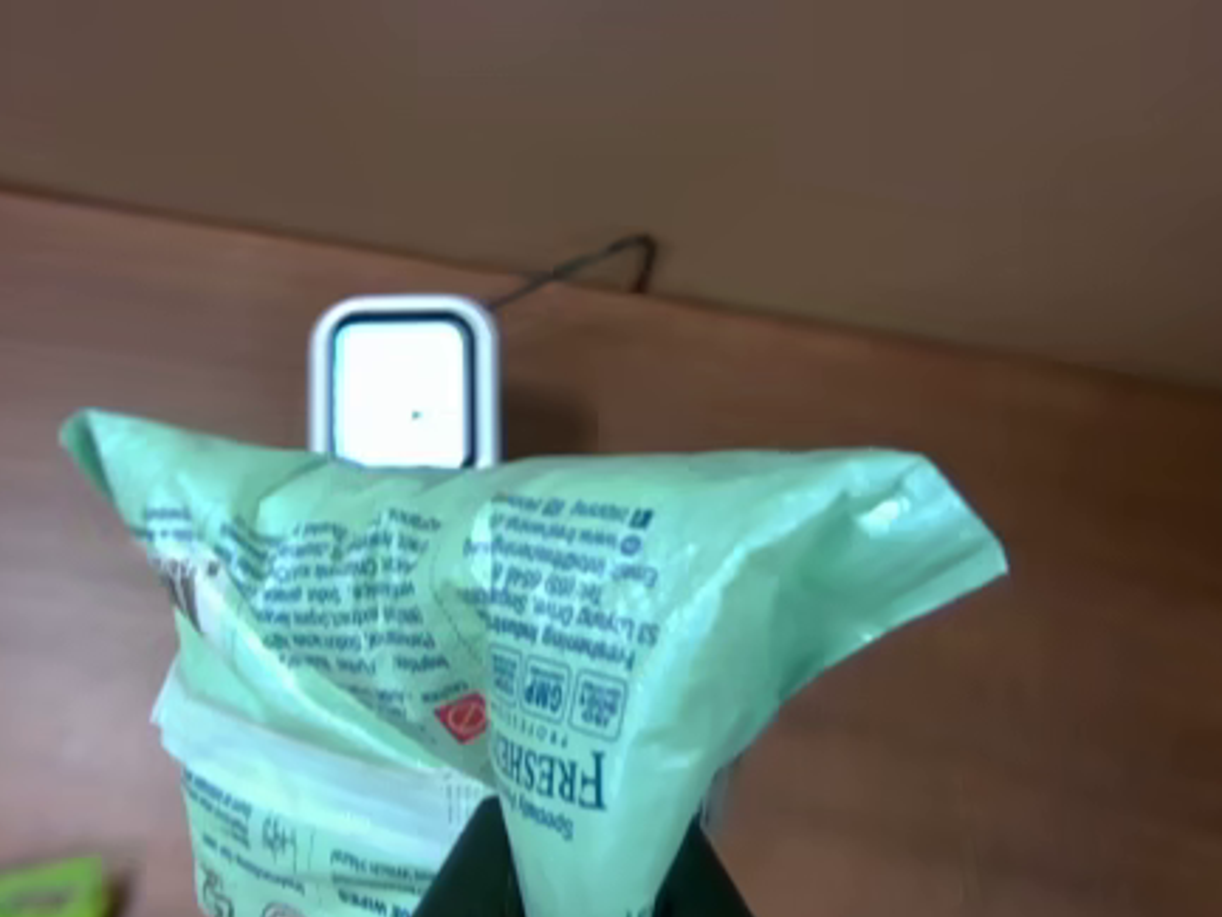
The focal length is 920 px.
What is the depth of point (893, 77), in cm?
36.9
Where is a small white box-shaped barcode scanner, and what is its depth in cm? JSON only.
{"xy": [402, 348], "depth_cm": 43.6}
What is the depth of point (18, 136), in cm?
52.2
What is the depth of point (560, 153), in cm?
44.8
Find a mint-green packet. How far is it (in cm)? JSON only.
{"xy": [546, 622], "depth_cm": 8.0}
